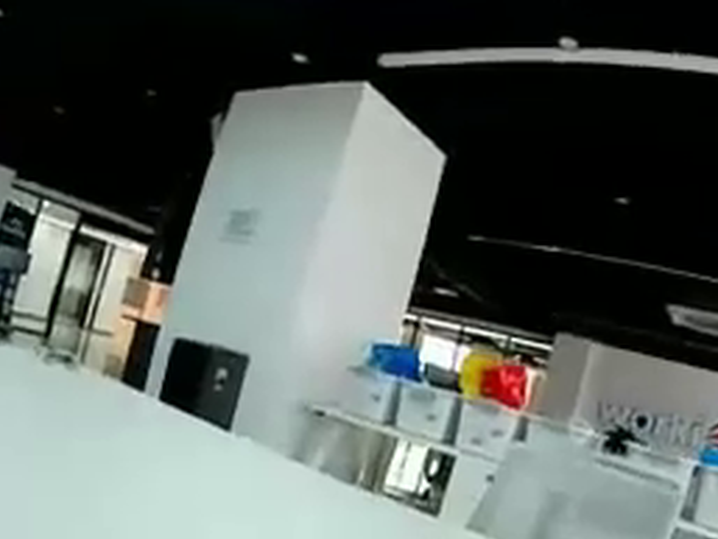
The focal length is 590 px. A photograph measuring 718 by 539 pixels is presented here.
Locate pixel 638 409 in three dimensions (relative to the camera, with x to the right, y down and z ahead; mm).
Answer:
(3875, 1779, 7306)

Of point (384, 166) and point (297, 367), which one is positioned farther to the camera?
point (384, 166)

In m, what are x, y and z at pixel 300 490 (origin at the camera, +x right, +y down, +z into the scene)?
(-0.104, 0.399, 1.012)

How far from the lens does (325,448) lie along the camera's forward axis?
9.975 ft

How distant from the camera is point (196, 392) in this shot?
2659 millimetres

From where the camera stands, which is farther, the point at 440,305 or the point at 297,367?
the point at 440,305

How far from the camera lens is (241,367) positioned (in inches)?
111.84

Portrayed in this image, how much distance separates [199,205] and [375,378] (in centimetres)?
158.0

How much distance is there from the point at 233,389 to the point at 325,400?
0.501 metres

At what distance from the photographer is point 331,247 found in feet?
9.795

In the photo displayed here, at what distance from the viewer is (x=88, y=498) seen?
2.034ft

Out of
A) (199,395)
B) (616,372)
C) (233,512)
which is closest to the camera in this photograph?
(233,512)

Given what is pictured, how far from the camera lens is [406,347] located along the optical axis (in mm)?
2773

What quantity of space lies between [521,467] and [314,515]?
0.590 m

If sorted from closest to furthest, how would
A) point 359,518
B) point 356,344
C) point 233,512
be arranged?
point 233,512
point 359,518
point 356,344

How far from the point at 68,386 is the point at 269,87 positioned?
265.1 centimetres

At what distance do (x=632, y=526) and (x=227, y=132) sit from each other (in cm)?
315.5

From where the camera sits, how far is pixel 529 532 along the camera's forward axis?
116.5 cm

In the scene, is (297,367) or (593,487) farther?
(297,367)

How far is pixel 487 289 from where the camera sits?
20.613 feet

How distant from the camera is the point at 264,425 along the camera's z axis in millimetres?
2755

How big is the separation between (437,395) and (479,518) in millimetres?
1250

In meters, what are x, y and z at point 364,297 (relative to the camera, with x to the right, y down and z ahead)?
(0.032, 0.154, 3.270)
